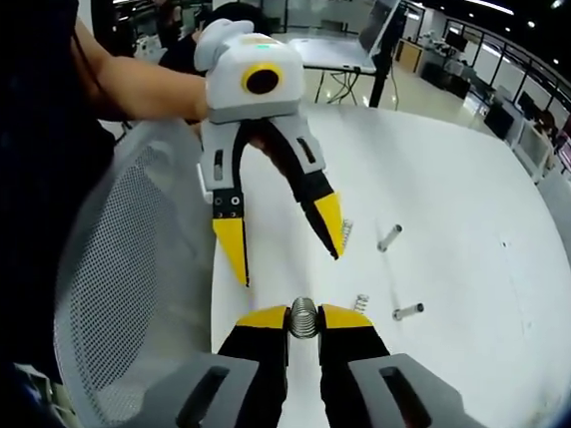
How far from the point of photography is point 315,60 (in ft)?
1.290

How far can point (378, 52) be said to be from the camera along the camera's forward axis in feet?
1.502

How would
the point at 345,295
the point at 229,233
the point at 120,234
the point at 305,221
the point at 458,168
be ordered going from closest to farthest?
1. the point at 229,233
2. the point at 120,234
3. the point at 345,295
4. the point at 305,221
5. the point at 458,168

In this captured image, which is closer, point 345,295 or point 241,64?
point 241,64

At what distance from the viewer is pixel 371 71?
37.6cm

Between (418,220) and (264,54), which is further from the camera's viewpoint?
(418,220)

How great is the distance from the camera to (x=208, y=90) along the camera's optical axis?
12.8 centimetres

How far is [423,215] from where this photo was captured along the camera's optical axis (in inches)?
12.80

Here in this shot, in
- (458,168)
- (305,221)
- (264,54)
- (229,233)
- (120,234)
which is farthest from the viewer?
(458,168)

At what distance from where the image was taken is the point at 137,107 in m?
0.202

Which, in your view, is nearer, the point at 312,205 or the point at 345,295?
the point at 312,205

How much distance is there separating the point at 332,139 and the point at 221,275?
35.9cm

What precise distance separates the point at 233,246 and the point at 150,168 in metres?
0.188

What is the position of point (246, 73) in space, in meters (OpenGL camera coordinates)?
(-0.026, 0.089, -0.112)

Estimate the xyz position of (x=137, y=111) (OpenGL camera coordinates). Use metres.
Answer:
(-0.198, 0.135, -0.205)

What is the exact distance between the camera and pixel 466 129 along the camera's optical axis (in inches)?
21.85

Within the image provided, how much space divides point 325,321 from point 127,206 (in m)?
0.239

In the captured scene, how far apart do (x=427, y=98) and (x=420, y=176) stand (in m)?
3.751

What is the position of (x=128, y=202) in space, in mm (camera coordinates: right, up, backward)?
(-186, 14, -200)

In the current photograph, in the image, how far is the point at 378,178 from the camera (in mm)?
375

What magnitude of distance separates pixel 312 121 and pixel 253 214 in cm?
30.1

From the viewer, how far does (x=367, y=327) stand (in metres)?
0.078

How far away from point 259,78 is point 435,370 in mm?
386
